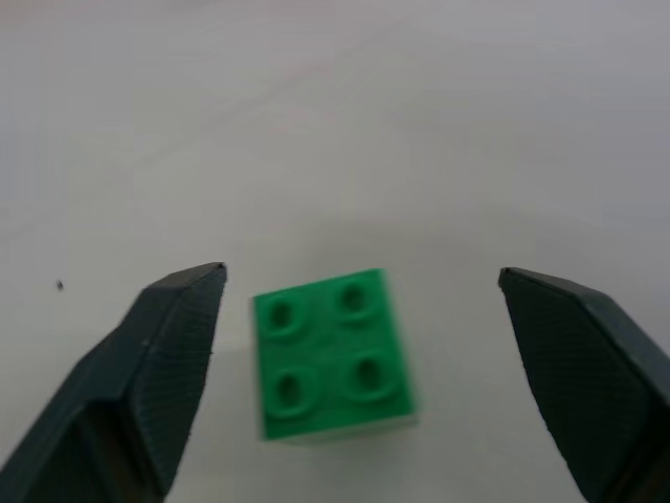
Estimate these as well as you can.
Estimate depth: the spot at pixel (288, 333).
Approx. 98 millimeters
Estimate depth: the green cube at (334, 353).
Approx. 94 millimeters
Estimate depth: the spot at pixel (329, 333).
Approx. 97 millimeters
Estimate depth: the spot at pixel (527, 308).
Approx. 89 millimeters
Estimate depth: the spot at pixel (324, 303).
Approx. 101 millimeters
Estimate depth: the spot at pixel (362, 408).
Approx. 87 millimeters
